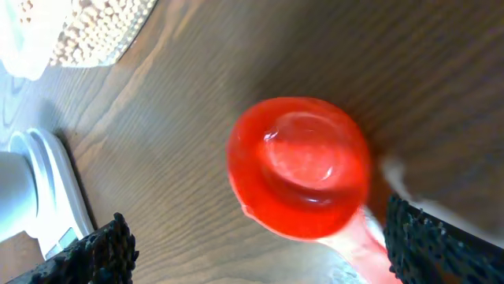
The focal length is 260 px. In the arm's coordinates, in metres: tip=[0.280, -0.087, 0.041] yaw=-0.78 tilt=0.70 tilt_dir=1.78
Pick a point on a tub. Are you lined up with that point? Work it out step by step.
Tub: pixel (87, 32)
Where the gripper would land if lowered straight down: (292, 209)
Gap right in the image ≈ -0.149 m
Gap up in the image ≈ 0.105 m
Image right, in the arm's axes = (cos(yaw), sin(yaw)) = (cos(-0.78), sin(-0.78)) = (0.711, -0.703)
Image up, in the arm's axes = (-sin(yaw), cos(yaw)) = (0.703, 0.711)
Move = gap right × image right + gap up × image up = -0.149 × (0.711, -0.703) + 0.105 × (0.703, 0.711) = (-0.032, 0.179) m
New position = tip + move = (0.280, -0.087) + (-0.032, 0.179) = (0.248, 0.092) m
Distance to move = √((-0.032)² + 0.179²) = 0.182 m
Lined up (within 0.02 m)? 0.182 ≥ 0.02, so no
